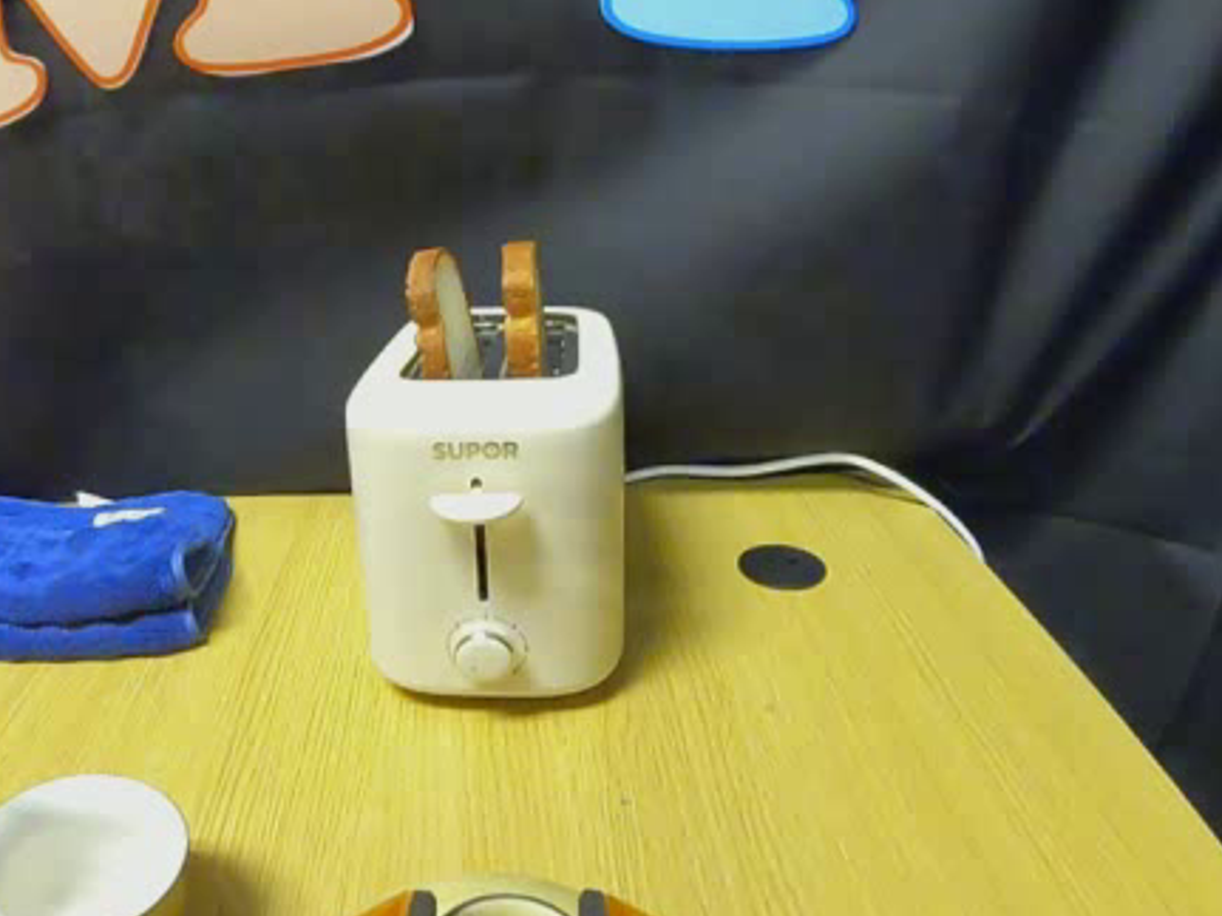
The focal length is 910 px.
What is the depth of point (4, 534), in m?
0.61
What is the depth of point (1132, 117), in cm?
48.8
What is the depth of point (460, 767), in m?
0.41
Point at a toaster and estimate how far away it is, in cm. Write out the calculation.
Location: (474, 449)
Edges: (352, 501), (622, 501)
Span in pixels = 622 - 352 = 270 px
Actual span ~ 12.3 cm
Distance = focal length * actual span / span in pixels = 910 * 12.3 / 270 = 41.5 cm
